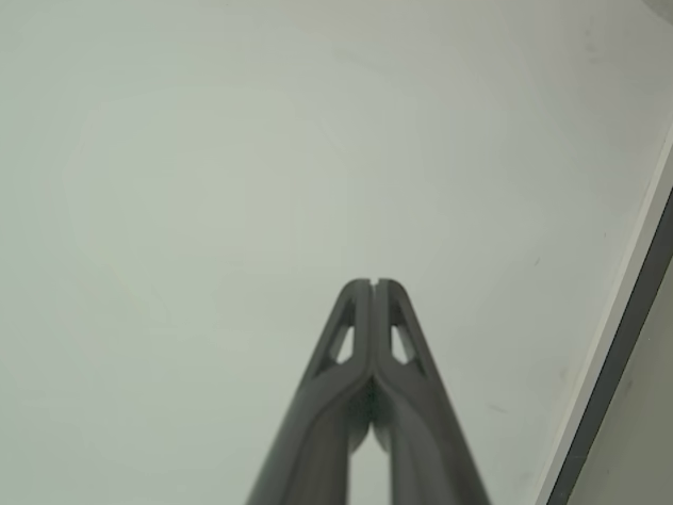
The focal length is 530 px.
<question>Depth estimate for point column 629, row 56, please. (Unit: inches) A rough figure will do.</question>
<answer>The depth is 23 in.</answer>
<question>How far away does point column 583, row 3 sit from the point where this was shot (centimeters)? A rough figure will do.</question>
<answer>I'd say 55 cm.</answer>
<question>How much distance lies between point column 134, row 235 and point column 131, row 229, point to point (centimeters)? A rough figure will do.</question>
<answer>Straight line: 1 cm.</answer>
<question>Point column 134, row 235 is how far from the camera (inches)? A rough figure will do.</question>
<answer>Around 27 in.</answer>
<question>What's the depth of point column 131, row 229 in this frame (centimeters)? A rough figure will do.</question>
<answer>Roughly 69 cm.</answer>
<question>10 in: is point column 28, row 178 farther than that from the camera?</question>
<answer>yep</answer>
